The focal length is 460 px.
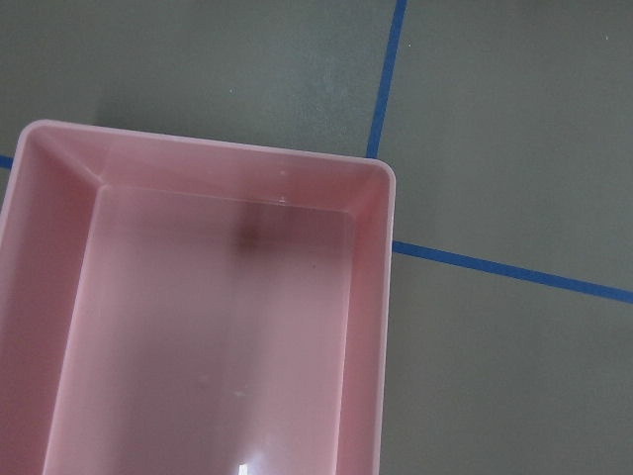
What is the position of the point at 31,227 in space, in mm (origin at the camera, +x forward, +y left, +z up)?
(310, 194, 6)

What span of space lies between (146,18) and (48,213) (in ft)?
0.701

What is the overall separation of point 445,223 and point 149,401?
28.9 cm

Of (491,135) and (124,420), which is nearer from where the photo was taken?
(124,420)

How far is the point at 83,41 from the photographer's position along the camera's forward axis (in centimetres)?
41.7

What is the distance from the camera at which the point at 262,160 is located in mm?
320

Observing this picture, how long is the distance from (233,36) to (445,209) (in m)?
0.254

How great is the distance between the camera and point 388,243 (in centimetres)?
29.8

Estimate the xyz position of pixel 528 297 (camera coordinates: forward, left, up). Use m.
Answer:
(0.403, -0.186, -0.054)

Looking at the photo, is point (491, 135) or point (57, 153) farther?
point (491, 135)

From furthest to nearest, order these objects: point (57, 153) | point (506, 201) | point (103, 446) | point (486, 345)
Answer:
point (506, 201) → point (486, 345) → point (103, 446) → point (57, 153)

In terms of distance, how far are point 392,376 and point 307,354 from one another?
0.241ft

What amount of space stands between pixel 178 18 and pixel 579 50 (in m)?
0.393

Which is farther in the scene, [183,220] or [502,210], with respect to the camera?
[502,210]

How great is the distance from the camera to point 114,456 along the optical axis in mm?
350

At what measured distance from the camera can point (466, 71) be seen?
44.1cm

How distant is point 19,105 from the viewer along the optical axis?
401mm

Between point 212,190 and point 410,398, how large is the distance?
0.784 ft

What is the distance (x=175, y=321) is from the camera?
37.4cm

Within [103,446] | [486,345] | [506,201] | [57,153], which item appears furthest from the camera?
[506,201]

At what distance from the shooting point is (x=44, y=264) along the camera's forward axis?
12.86 inches

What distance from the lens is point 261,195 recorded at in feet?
1.265

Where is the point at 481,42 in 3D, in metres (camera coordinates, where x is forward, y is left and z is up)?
(0.449, -0.161, 0.191)
